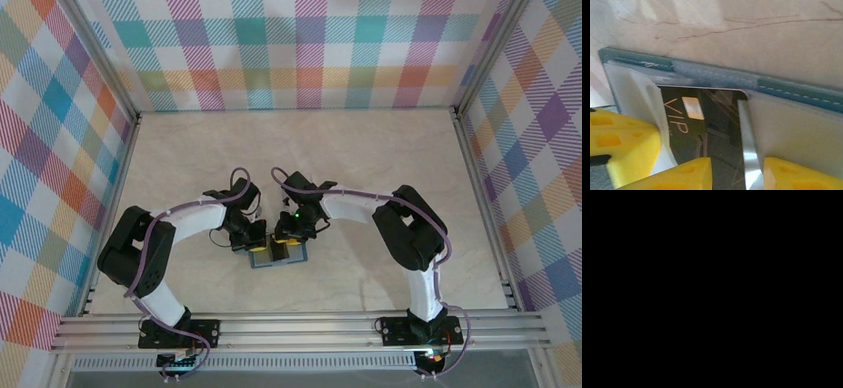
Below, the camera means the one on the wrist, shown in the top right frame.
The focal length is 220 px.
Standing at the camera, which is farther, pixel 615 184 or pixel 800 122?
pixel 615 184

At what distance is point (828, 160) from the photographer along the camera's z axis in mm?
76

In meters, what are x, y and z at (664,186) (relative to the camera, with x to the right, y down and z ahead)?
(-0.016, 0.029, 0.073)

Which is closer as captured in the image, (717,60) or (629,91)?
(717,60)

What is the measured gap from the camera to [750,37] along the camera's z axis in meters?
0.074

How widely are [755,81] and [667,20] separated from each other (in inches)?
1.76

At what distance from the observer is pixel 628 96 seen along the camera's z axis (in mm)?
133

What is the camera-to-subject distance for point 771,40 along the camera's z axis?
0.230ft

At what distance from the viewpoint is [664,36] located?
0.098 metres

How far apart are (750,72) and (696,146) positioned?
0.051 metres

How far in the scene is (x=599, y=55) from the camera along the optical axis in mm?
138

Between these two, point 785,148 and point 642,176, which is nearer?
point 785,148

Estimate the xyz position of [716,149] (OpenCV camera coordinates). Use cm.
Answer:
(0.0, 2.5, 10.4)

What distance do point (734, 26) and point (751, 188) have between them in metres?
0.074

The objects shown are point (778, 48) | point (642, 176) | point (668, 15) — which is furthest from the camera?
point (642, 176)

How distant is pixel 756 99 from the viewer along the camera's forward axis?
0.081 metres

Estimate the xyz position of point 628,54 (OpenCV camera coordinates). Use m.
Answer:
(-0.045, -0.021, 0.118)

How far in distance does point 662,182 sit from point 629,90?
0.230ft

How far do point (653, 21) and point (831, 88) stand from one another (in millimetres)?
76

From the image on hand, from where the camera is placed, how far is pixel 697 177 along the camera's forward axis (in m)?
0.075

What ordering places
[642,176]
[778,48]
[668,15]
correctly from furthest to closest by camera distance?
1. [642,176]
2. [668,15]
3. [778,48]

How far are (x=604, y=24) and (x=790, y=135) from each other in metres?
0.108

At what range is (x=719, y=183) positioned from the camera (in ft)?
0.380
